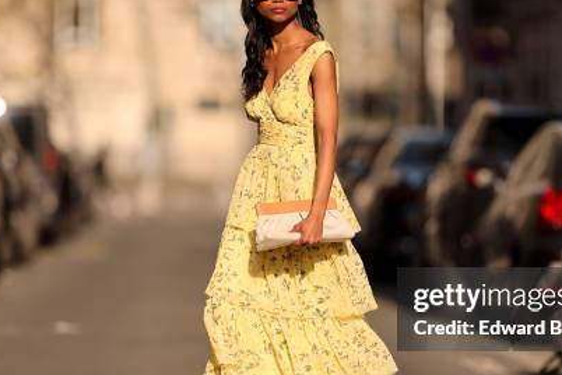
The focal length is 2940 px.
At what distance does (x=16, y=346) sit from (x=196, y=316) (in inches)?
155

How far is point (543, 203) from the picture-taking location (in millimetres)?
18339

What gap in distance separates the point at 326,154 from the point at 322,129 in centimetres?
11

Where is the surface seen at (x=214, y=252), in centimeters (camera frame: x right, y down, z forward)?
(-84, 83, 3741)

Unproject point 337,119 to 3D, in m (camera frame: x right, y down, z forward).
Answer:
(0.21, -0.25, 10.88)

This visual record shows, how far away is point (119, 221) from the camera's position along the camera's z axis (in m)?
56.5

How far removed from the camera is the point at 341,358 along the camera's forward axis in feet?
35.3

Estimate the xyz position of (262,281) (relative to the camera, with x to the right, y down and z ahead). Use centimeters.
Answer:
(-7, 35, 1087)

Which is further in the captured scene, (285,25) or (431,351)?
(431,351)

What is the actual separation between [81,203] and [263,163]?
119 feet

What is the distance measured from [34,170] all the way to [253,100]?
24.6m

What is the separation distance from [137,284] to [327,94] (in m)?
17.6

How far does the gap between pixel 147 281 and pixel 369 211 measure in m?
2.54

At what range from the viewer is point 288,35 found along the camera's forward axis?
10.9 metres

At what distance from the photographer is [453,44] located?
242 feet

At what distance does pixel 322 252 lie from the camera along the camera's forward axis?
35.8ft

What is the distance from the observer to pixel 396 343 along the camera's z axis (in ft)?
65.6

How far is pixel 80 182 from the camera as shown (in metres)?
47.5

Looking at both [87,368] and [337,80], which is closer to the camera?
[337,80]

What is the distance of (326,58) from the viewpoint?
10.8 metres

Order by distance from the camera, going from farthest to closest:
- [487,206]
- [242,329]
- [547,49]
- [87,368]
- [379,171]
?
[547,49] > [379,171] > [487,206] > [87,368] > [242,329]

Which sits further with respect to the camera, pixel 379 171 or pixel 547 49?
pixel 547 49

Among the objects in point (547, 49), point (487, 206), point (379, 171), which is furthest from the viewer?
point (547, 49)
